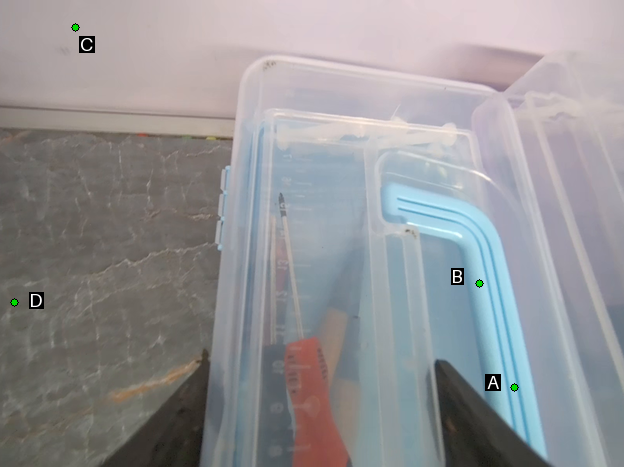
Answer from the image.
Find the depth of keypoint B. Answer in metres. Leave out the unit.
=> 0.102
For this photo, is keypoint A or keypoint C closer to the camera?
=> keypoint A
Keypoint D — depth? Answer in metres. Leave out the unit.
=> 0.187
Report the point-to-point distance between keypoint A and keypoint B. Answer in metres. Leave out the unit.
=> 0.036
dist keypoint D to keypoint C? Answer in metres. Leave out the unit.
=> 0.188
